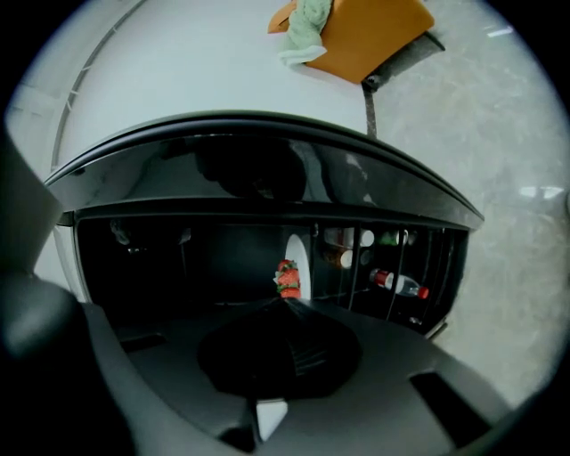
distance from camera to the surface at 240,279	15.5 inches.
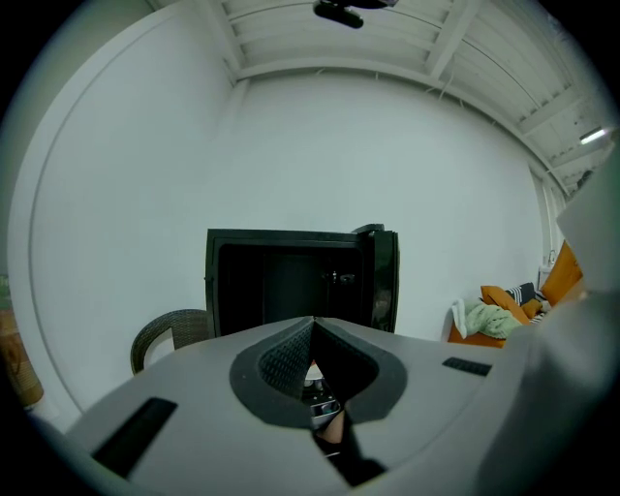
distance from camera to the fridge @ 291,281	23.1 inches.
